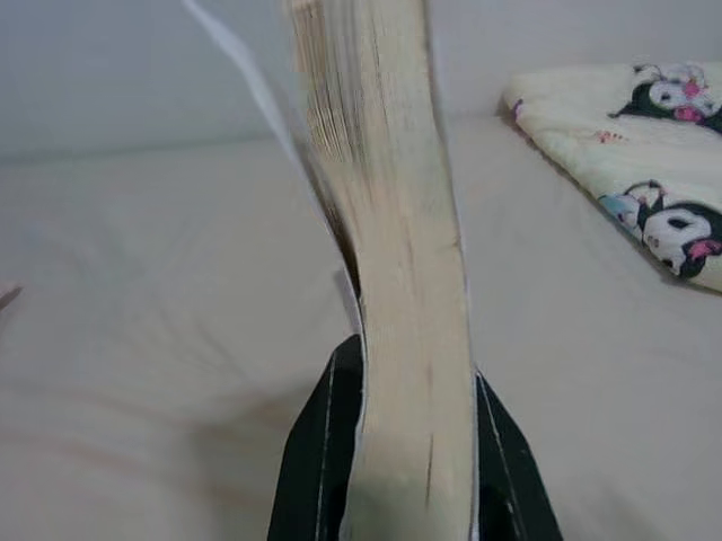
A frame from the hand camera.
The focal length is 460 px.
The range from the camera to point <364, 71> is 9.3cm.
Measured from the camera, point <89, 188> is 77.1cm away.
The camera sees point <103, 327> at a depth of 52.1cm.
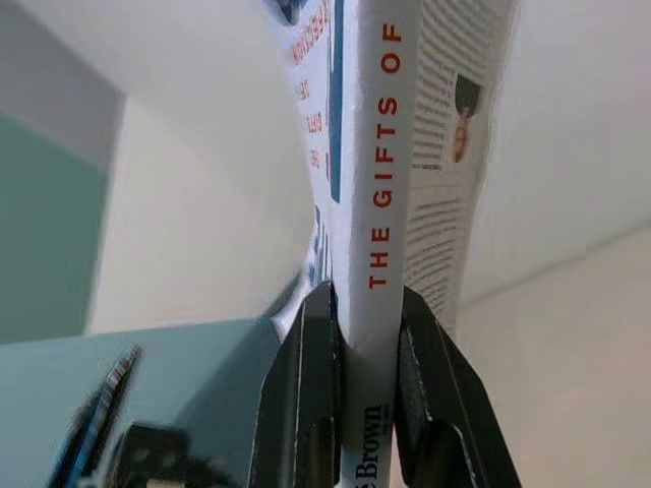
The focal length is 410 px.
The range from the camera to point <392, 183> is 6.9cm.
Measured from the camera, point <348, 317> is 7.5cm away.
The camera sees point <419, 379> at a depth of 7.0cm.
